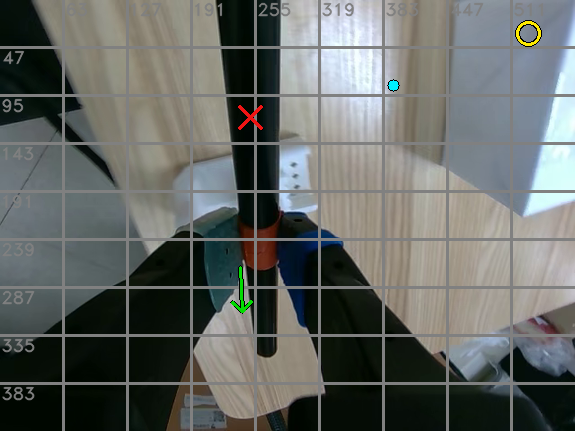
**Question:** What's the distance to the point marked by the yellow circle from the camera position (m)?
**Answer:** 0.166 m

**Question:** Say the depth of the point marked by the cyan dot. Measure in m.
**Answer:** 0.227 m

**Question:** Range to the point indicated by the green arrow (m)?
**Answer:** 0.292 m

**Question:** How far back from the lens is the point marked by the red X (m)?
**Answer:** 0.086 m

